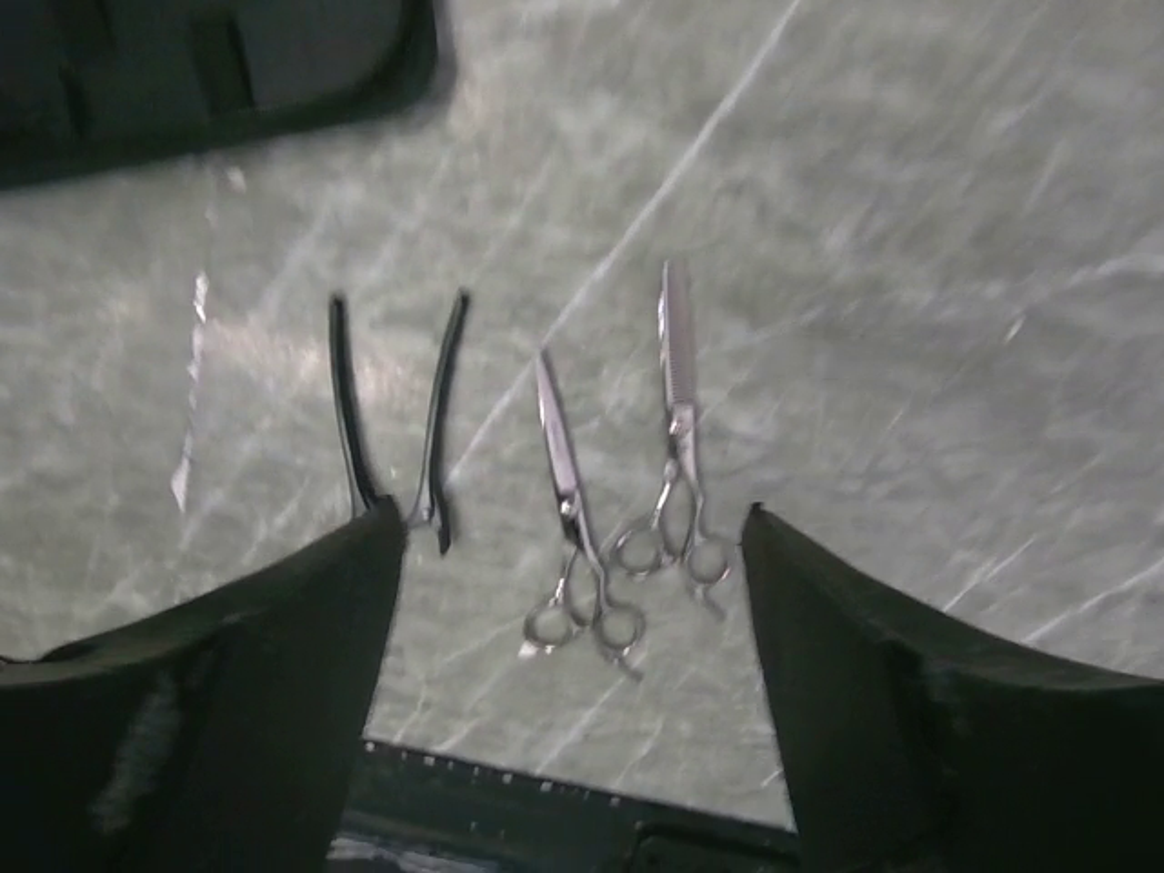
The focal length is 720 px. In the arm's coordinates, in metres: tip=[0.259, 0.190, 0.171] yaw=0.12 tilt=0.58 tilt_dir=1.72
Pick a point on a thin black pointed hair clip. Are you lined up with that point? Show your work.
Thin black pointed hair clip: at (430, 508)
Spot straight below the gripper: (596, 361)
Gap right in the picture ≈ -0.076 m
Gap up in the picture ≈ -0.067 m
Picture right, in the arm's axes = (cos(yaw), sin(yaw)) = (cos(0.12), sin(0.12)) = (0.993, 0.120)
Picture up, in the arm's axes = (-sin(yaw), cos(yaw)) = (-0.120, 0.993)
Move = gap right × picture right + gap up × picture up = -0.076 × (0.993, 0.120) + (-0.067) × (-0.120, 0.993) = (-0.067, -0.076) m
Goal = tip + move = (0.259, 0.190) + (-0.067, -0.076) = (0.192, 0.114) m
Length of the move = √((-0.067)² + (-0.076)²) = 0.101 m
Lined up (within 0.02 m)? 0.101 ≥ 0.02, so no
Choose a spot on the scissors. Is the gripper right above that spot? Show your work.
Scissors: at (615, 622)
Spot straight below the gripper: (596, 361)
Gap right in the picture ≈ 0.010 m
Gap up in the picture ≈ -0.128 m
Picture right, in the arm's axes = (cos(yaw), sin(yaw)) = (cos(0.12), sin(0.12)) = (0.993, 0.120)
Picture up, in the arm's axes = (-sin(yaw), cos(yaw)) = (-0.120, 0.993)
Move = gap right × picture right + gap up × picture up = 0.010 × (0.993, 0.120) + (-0.128) × (-0.120, 0.993) = (0.025, -0.126) m
Goal = tip + move = (0.259, 0.190) + (0.025, -0.126) = (0.284, 0.064) m
Length of the move = √(0.025² + (-0.126)²) = 0.128 m
Lined up (within 0.02 m)? 0.128 ≥ 0.02, so no
